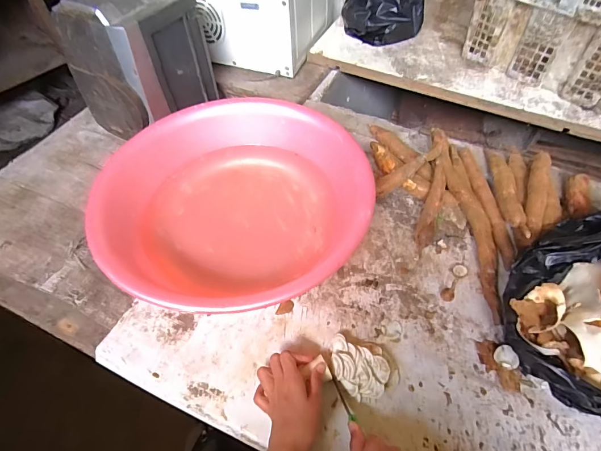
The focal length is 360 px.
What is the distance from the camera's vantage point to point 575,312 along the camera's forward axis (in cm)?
46.2

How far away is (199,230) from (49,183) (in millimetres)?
354

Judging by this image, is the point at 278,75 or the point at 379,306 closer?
the point at 379,306

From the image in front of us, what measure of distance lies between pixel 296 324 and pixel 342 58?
63.0cm

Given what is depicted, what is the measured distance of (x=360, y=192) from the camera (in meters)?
0.534

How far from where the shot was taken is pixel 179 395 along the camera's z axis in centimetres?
47.6

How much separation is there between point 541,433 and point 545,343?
4.27 inches

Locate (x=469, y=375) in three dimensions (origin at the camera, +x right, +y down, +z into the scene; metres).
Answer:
(0.224, 0.198, 0.473)

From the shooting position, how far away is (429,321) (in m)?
0.524

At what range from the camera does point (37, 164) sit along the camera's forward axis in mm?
739

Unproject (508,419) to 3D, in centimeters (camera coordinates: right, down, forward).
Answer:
(25.7, 24.0, 44.2)

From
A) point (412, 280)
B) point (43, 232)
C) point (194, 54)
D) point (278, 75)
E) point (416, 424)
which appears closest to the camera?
point (416, 424)

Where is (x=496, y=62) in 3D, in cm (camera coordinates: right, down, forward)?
(43.9, -36.6, 80.0)

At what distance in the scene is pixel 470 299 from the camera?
1.768 ft

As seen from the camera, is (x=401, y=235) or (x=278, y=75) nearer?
(x=401, y=235)

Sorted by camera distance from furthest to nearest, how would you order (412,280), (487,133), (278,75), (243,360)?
(487,133), (278,75), (412,280), (243,360)

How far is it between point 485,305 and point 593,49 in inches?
21.05

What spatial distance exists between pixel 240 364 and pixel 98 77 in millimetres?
548

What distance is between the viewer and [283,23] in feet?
2.430

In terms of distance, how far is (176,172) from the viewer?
26.06 inches

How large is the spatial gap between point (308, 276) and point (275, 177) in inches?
11.05

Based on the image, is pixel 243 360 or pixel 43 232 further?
pixel 43 232

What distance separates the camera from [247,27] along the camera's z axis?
0.782m
